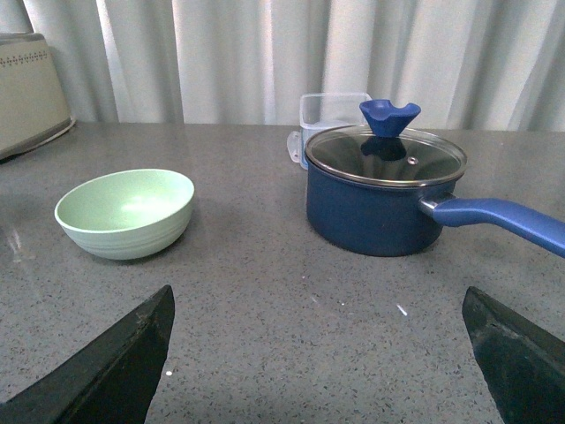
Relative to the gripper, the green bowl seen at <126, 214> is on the left.
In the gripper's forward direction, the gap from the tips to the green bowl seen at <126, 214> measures 28.9 cm.
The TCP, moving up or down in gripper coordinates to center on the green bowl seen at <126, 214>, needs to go 13.9 cm down.
